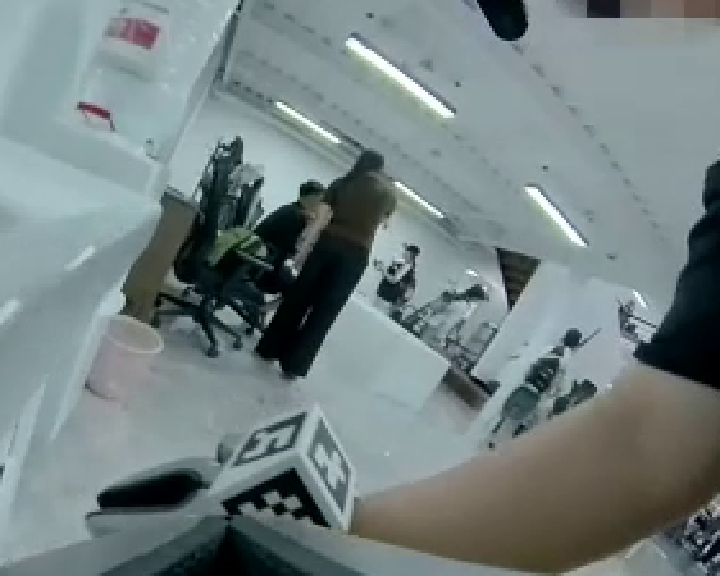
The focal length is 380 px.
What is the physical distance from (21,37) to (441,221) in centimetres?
605.6

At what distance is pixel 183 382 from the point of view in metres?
1.77

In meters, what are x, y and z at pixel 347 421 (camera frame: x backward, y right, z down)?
(-2.717, -0.061, 0.941)

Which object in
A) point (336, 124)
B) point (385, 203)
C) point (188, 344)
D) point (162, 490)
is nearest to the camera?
point (162, 490)

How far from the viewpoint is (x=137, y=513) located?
220mm

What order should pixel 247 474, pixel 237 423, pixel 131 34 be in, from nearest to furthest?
pixel 247 474, pixel 131 34, pixel 237 423

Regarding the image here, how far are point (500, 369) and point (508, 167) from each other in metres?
2.87

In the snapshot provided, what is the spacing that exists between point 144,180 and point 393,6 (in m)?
3.26

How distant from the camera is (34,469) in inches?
29.35

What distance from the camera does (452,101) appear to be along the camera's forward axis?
4296 mm

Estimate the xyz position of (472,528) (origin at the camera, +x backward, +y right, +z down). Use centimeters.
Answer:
(-23.2, 8.0, 14.9)

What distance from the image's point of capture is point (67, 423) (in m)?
1.00

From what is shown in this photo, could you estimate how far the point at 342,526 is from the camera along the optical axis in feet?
0.70

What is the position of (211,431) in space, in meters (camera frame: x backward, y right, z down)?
(-1.543, -0.626, 0.634)

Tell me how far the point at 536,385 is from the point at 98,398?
463.6 cm

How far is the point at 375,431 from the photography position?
9.468 feet

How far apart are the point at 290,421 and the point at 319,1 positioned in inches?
166.92

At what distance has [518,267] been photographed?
649.0 cm

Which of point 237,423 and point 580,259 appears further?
point 580,259

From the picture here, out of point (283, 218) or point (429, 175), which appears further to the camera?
point (429, 175)

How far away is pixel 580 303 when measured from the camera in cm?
596.9

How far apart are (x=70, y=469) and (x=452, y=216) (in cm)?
640.2

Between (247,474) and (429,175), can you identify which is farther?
(429,175)
